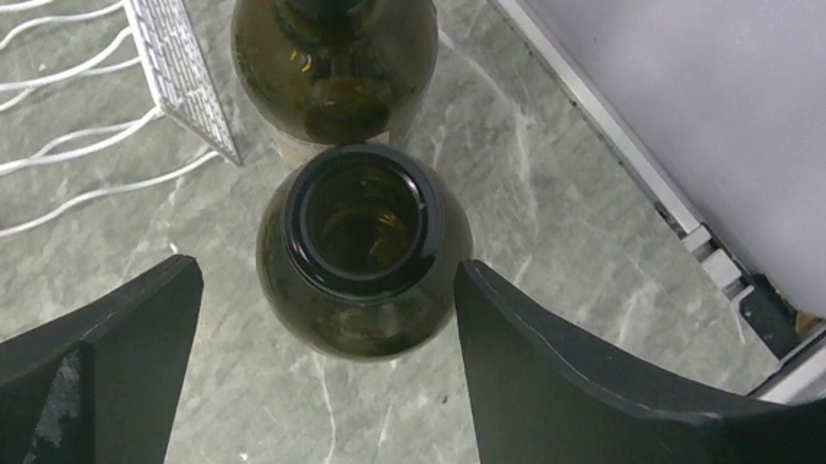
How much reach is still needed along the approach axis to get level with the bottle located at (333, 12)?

62 mm

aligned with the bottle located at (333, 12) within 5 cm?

yes

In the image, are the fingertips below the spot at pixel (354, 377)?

no

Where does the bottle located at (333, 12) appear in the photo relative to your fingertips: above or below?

above

